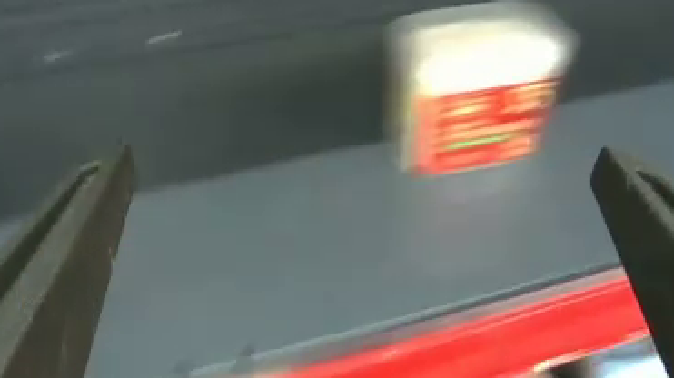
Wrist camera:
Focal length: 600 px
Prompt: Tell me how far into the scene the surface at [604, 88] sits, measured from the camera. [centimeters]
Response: 44.2 centimeters.

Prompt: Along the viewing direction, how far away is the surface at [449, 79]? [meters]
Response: 0.324 meters.

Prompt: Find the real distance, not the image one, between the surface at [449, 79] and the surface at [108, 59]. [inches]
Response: 11.3 inches.

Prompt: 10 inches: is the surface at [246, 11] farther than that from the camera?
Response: Yes.

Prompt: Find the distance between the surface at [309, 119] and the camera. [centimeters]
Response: 42.4 centimeters.

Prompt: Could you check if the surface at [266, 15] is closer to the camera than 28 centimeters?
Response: No.

